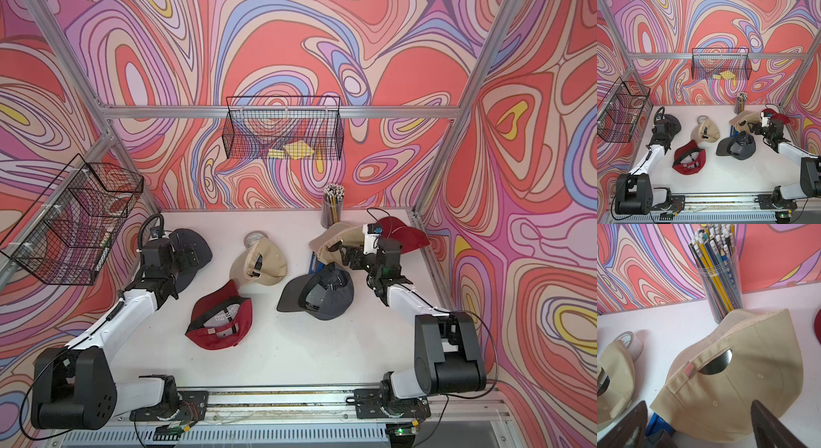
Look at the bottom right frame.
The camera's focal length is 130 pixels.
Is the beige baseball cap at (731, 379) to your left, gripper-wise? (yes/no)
no
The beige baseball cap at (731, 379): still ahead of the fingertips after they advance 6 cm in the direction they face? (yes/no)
yes
